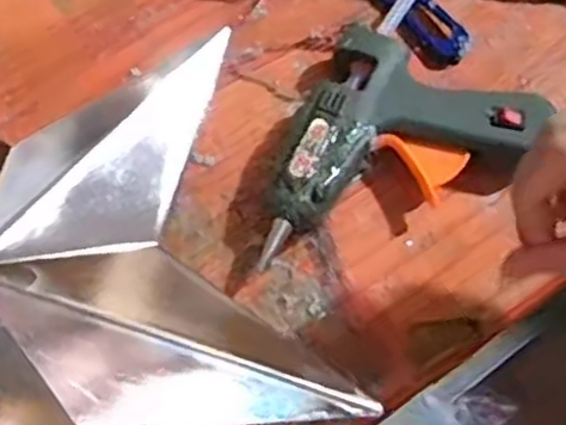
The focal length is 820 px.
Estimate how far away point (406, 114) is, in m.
0.37
